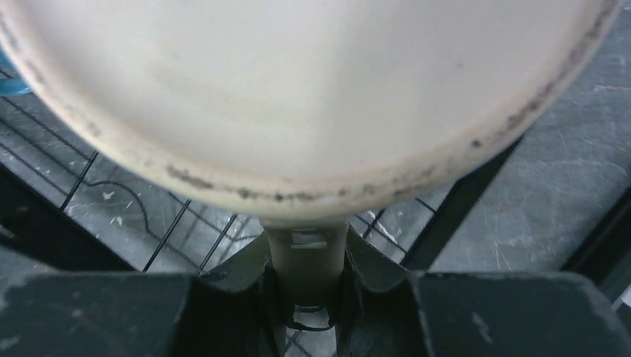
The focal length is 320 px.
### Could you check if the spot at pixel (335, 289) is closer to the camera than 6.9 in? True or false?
true

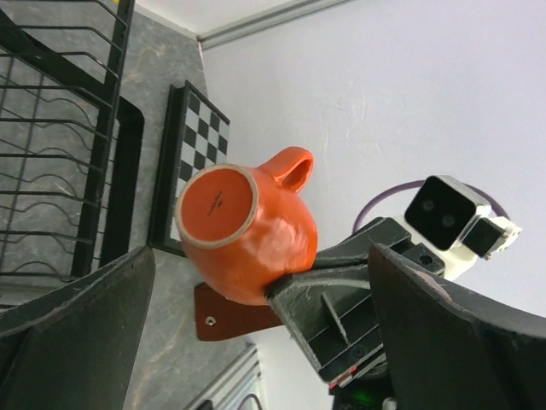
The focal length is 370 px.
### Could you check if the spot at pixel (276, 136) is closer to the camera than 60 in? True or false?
true

